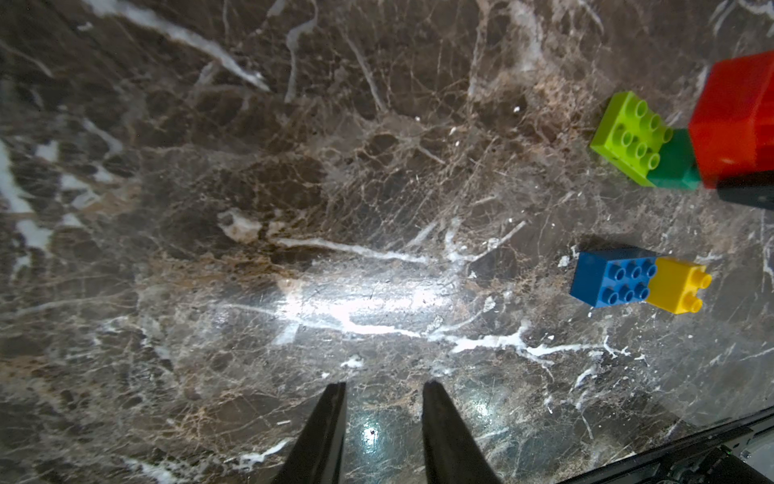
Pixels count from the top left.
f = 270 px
Prompt: Which side would I find the short dark-green brick at (674, 164) on relative to my fingers, left or right?
[A] right
[B] left
Response: A

Prompt: How far is the short dark-green brick at (674, 164) from the tool's pointing line, up or down, in the wrist camera image?
[A] up: 5.4 centimetres
[B] down: 5.4 centimetres
Response: A

Prompt: Given the gripper's current pointing direction, how far ahead of the fingertips is the short dark-green brick at (674, 164)?
[A] 10.4 centimetres
[B] 6.1 centimetres
Response: A

